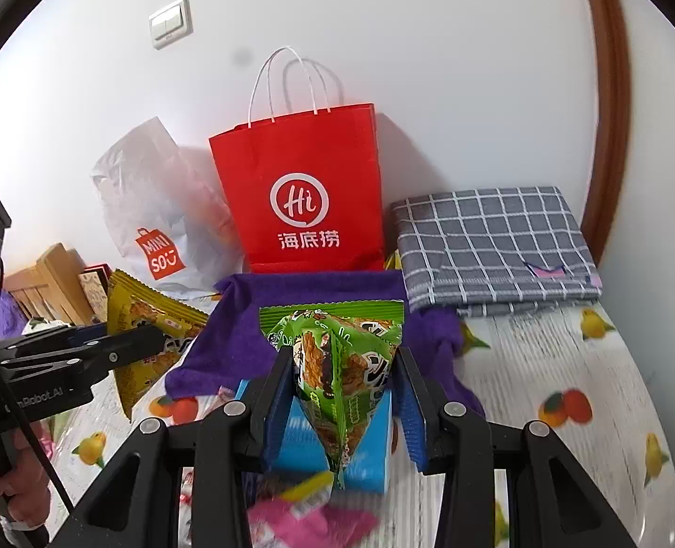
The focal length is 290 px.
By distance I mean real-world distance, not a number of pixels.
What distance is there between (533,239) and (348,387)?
18.38 inches

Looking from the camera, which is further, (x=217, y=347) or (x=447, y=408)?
(x=217, y=347)

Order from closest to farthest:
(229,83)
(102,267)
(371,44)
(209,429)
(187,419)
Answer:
1. (209,429)
2. (187,419)
3. (371,44)
4. (229,83)
5. (102,267)

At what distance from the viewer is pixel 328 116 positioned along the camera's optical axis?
12.79 inches

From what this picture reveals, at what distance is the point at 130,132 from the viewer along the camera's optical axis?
1.012 feet

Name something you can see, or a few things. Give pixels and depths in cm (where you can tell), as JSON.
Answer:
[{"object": "fruit-print tablecloth", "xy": [549, 383], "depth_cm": 26.5}, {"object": "green snack packet", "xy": [339, 360], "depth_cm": 9.1}, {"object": "blue box", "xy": [363, 449]}, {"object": "yellow snack packet", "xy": [139, 303], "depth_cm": 14.9}]

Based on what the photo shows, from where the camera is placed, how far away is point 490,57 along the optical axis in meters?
0.324

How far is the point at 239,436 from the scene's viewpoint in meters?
0.069

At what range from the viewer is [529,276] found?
35.7 cm

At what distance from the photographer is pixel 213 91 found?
402 mm

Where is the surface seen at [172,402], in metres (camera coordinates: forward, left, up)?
(0.322, 0.229, -0.175)

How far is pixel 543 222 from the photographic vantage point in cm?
41.4

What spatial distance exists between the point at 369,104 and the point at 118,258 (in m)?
0.767

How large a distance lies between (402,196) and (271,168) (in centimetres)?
24.6

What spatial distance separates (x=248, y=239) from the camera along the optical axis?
0.452m

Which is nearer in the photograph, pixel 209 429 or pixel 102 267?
pixel 209 429

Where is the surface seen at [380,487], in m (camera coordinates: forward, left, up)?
(0.201, -0.037, -0.187)

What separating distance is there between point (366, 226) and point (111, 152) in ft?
1.324
